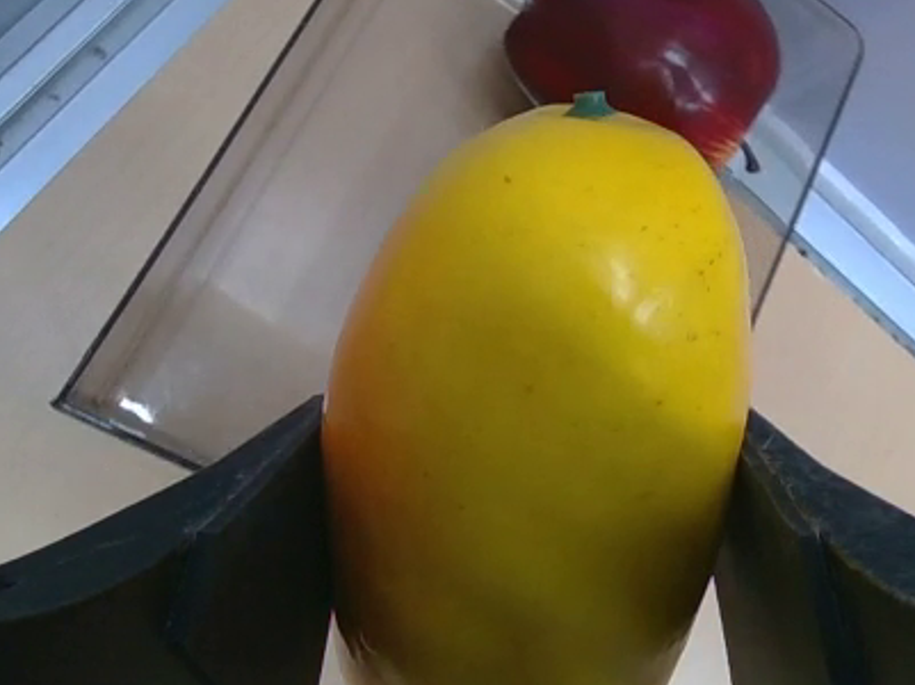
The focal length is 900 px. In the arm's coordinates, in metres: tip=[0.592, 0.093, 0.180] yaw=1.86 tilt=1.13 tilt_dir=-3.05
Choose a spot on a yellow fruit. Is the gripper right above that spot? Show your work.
Yellow fruit: pixel (535, 418)
Going straight down, the gripper lands at: (528, 413)
Offset right in the picture: about -0.015 m
Offset up in the picture: about -0.005 m
Picture right, in the arm's axes = (cos(yaw), sin(yaw)) = (cos(1.86), sin(1.86)) = (-0.285, 0.958)
Picture up, in the arm's axes = (-sin(yaw), cos(yaw)) = (-0.958, -0.285)
Move = offset right * picture right + offset up * picture up = -0.015 * (-0.285, 0.958) + (-0.005) * (-0.958, -0.285) = (0.009, -0.013) m
New position = tip + move = (0.592, 0.093) + (0.009, -0.013) = (0.601, 0.080) m
Distance to move = sqrt(0.009^2 + (-0.013)^2) = 0.016 m
Lined up (within 0.02 m)? 0.016 < 0.02, so yes
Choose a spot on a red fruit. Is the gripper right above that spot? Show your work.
Red fruit: pixel (649, 42)
Going straight down, the gripper lands at: (528, 413)
Offset right in the picture: about 0.071 m
Offset up in the picture: about 0.124 m
Picture right, in the arm's axes = (cos(yaw), sin(yaw)) = (cos(1.86), sin(1.86)) = (-0.285, 0.958)
Picture up, in the arm's axes = (-sin(yaw), cos(yaw)) = (-0.958, -0.285)
Move = offset right * picture right + offset up * picture up = 0.071 * (-0.285, 0.958) + 0.124 * (-0.958, -0.285) = (-0.139, 0.033) m
New position = tip + move = (0.592, 0.093) + (-0.139, 0.033) = (0.453, 0.126) m
Distance to move = sqrt((-0.139)^2 + 0.033^2) = 0.143 m
Lined up (within 0.02 m)? 0.143 >= 0.02, so no
